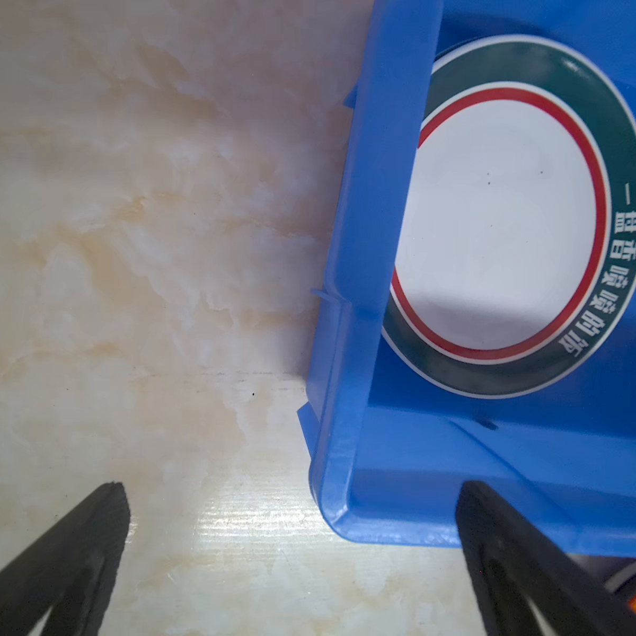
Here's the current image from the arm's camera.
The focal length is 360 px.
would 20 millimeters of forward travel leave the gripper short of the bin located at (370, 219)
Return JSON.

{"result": true}

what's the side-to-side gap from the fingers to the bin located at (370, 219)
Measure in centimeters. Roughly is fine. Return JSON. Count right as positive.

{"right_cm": 3}

